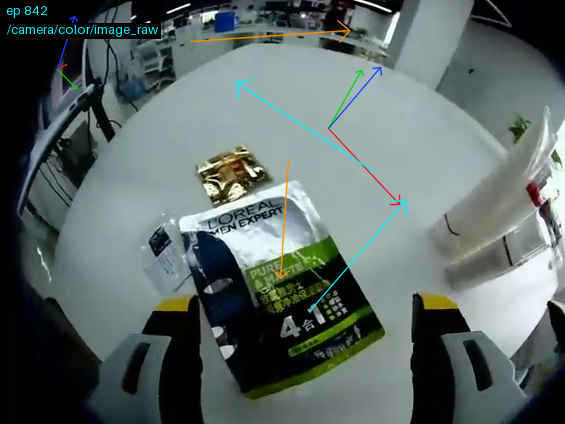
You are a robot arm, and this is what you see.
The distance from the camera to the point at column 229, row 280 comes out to 5.0 in.
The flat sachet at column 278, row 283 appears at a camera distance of 5.2 in.
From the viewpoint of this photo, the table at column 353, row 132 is 9.5 in away.
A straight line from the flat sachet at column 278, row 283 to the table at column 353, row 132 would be 8.7 in long.
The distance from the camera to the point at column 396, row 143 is 9.8 in.
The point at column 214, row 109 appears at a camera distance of 9.3 in.
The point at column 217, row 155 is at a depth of 7.4 in.
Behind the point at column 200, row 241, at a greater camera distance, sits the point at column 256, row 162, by 2.0 in.
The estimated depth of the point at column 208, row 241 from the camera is 5.5 in.
